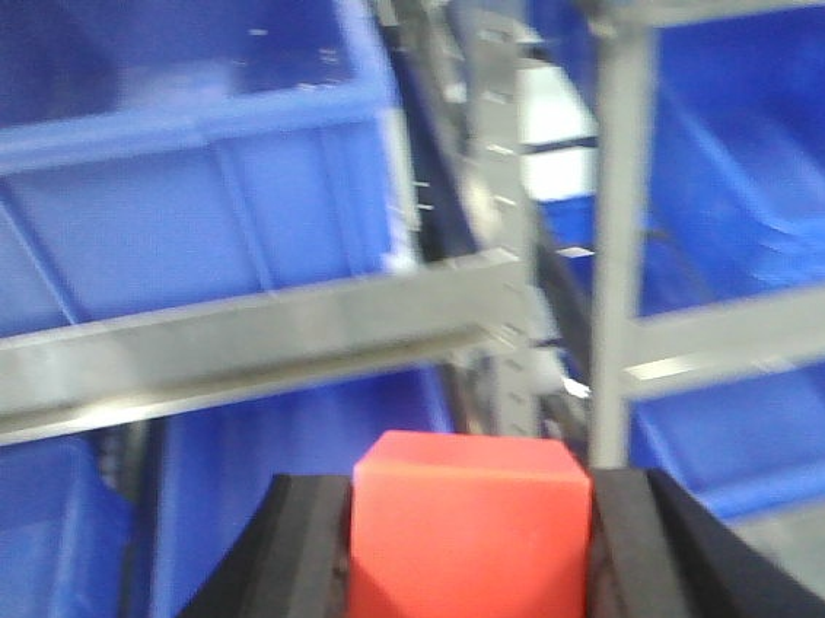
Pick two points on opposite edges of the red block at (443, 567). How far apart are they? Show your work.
Physical size: about 3.3 cm
Endpoints: (351, 565), (583, 571)
Size in the image = sqrt((583 - 351)^2 + (571 - 565)^2) = 232 px
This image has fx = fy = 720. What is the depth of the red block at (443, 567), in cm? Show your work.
Depth = focal length * physical size / size in the image = 720 * 3.3 / 232 = 10.2 cm
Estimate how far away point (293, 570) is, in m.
0.088
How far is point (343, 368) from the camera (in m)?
0.605
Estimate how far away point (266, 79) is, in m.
0.818
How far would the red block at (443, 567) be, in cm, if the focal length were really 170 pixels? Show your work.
Depth = focal length * physical size / size in the image = 170 * 3.3 / 232 = 2.4 cm
